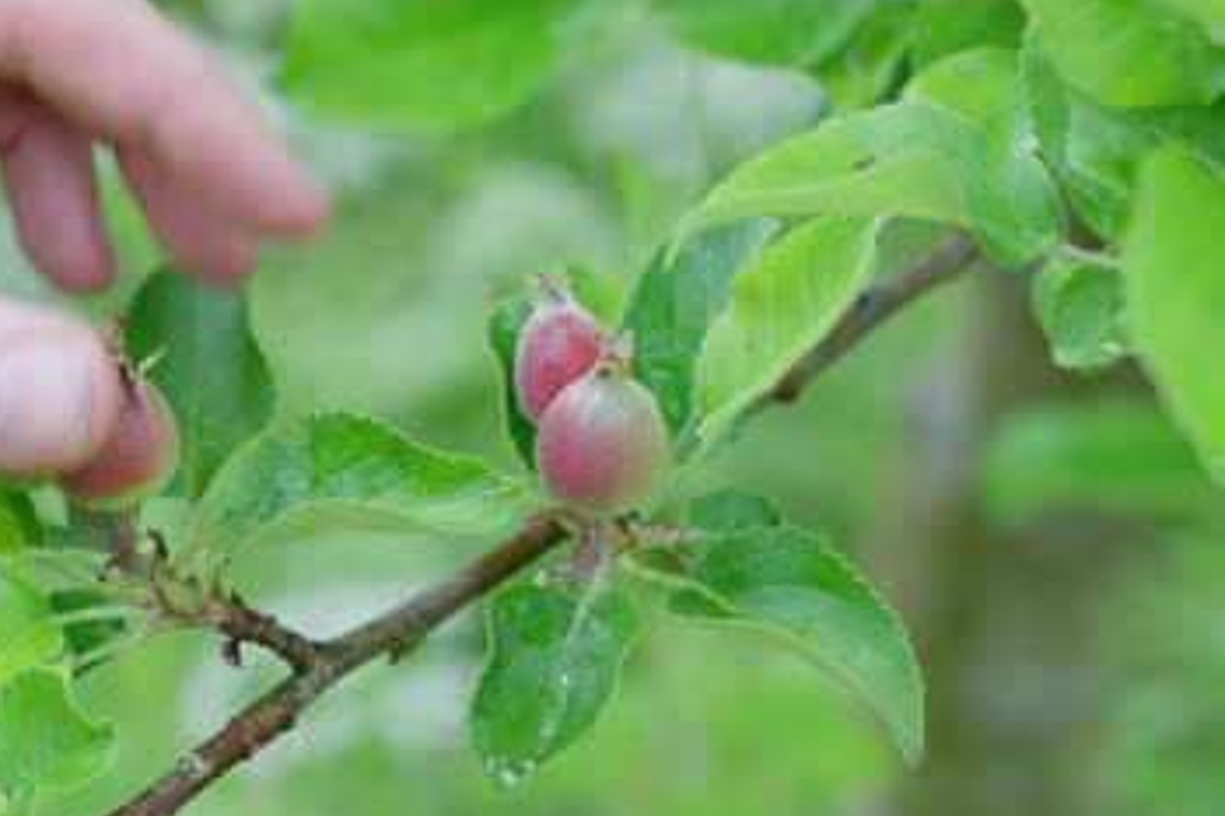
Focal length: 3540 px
the unripe apple at pixel (603, 443) grasp width (metres): 0.016
the unripe apple at pixel (603, 443) depth from viewpoint (metres): 0.424
